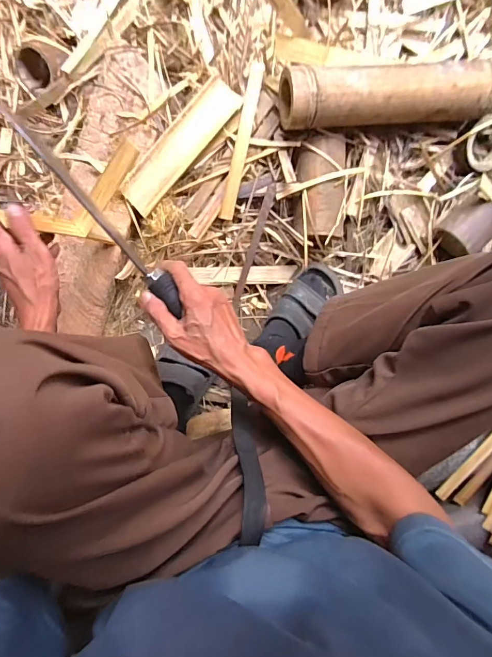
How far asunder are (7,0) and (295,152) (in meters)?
0.54

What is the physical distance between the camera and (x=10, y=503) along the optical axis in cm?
16.8

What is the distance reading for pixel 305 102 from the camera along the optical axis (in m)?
0.56

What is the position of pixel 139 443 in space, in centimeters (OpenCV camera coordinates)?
(-7.1, 7.7, 26.2)

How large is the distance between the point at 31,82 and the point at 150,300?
1.740 ft

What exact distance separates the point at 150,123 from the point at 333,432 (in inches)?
21.57

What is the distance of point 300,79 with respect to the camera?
0.56m

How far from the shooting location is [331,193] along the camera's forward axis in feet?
2.10

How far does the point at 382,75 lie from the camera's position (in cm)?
58.1

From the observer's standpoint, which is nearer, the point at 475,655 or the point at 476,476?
the point at 475,655

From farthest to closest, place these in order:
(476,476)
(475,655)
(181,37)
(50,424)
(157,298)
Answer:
(181,37) → (476,476) → (157,298) → (475,655) → (50,424)

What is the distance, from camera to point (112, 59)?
63.4cm

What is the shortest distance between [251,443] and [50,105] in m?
0.65

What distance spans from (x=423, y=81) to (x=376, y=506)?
58.5 centimetres

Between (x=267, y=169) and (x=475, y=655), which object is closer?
(x=475, y=655)

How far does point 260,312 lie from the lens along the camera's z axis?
2.384 ft

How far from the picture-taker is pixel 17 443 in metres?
0.17

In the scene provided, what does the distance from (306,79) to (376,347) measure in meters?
0.39

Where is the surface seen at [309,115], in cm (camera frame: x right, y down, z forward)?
(9.1, -30.5, 57.7)

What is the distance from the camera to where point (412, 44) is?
2.198ft

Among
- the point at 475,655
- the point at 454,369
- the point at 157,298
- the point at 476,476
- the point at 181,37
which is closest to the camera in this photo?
the point at 475,655

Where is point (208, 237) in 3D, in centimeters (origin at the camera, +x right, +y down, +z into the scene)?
(-6.3, -15.3, 66.8)

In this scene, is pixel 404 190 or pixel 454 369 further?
pixel 404 190
